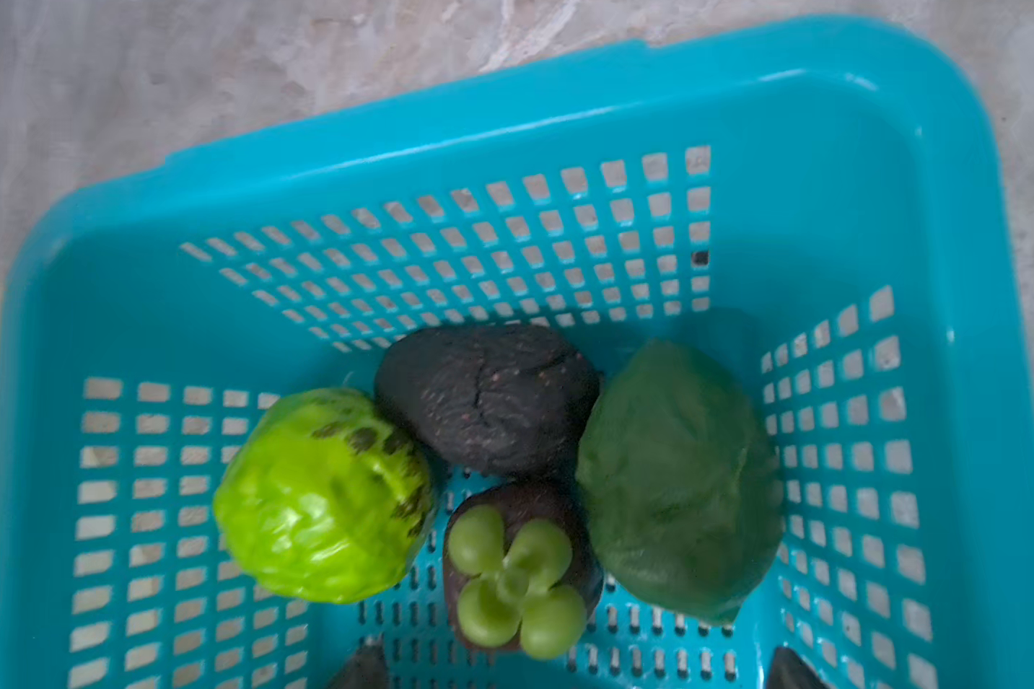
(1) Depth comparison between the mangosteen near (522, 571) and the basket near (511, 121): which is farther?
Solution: The mangosteen.
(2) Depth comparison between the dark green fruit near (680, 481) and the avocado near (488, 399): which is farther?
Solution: The avocado.
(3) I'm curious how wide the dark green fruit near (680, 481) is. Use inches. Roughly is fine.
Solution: 3 in.
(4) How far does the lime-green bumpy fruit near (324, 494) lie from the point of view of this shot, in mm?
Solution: 160 mm.
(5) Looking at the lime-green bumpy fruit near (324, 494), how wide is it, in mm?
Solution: 68 mm.
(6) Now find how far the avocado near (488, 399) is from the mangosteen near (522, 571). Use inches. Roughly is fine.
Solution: 2 in.
